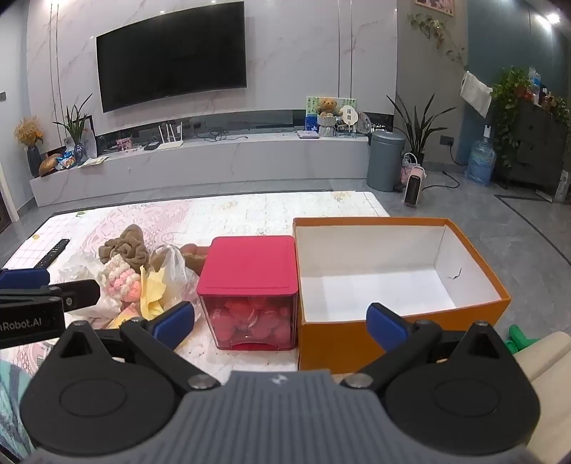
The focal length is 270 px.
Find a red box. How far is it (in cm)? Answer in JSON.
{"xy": [246, 290], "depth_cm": 29.2}
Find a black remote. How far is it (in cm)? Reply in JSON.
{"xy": [60, 248], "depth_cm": 54.7}
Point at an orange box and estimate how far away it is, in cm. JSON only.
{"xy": [421, 268], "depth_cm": 47.2}
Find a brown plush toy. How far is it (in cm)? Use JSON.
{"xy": [328, 105], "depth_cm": 176.1}
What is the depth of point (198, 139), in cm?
184.0
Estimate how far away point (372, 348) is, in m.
0.276
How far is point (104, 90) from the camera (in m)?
1.523
